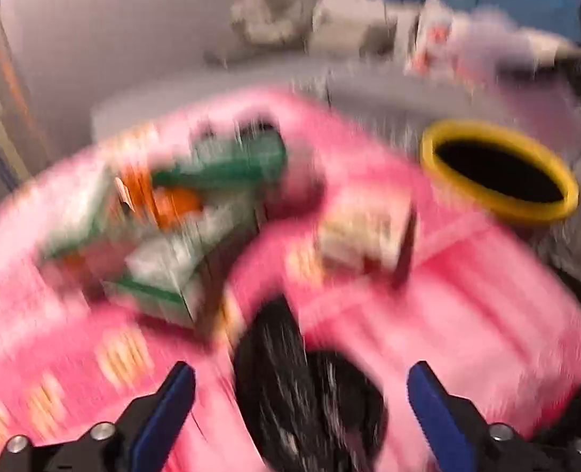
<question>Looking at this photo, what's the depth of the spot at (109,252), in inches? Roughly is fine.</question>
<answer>approximately 9 inches</answer>
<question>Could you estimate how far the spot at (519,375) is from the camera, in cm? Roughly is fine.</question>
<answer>approximately 16 centimetres</answer>
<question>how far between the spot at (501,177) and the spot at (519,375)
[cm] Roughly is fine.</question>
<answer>approximately 51 centimetres</answer>
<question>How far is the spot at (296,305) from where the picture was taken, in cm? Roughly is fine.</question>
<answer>approximately 23 centimetres</answer>
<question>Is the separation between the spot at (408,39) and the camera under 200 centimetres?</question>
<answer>yep</answer>
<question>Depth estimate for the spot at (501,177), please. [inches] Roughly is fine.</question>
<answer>approximately 21 inches</answer>
